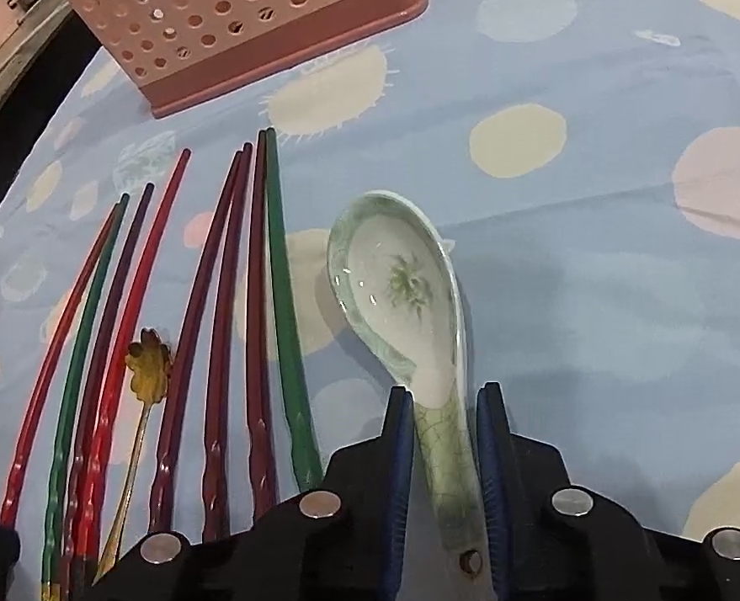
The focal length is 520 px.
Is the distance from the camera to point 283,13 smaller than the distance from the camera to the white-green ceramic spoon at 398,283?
No
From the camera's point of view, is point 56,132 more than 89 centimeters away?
No
